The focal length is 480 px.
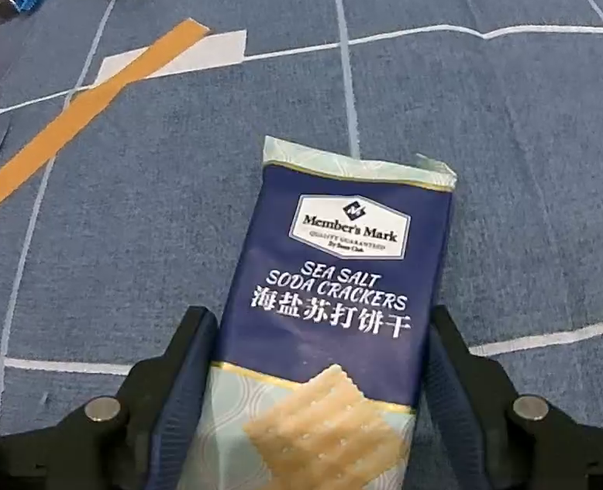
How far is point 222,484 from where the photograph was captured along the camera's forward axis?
0.099m

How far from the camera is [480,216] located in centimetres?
13.9

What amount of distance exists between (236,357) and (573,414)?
0.091 m

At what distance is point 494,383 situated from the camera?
86mm

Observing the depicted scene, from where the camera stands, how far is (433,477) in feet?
0.357

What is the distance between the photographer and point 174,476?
0.084m

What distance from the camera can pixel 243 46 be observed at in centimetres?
19.0

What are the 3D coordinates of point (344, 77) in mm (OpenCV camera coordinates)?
(16, -63, 173)

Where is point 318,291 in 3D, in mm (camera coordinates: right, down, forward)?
(4, 11, 115)

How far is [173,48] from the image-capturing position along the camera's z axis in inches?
7.80

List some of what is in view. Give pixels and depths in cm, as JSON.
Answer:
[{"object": "flat orange tape strip", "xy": [86, 120], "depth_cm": 18.6}, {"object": "blue checked tablecloth", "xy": [516, 149], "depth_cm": 14.8}, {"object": "cracker pack", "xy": [323, 350], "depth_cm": 10.9}]

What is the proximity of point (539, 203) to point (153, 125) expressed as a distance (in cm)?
14.4

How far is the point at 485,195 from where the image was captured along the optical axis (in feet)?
0.466

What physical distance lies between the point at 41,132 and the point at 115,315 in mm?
102

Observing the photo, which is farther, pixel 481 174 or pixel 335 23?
pixel 335 23

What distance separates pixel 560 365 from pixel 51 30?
0.290 m

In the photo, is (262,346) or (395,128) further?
(395,128)

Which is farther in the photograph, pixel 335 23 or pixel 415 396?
pixel 335 23
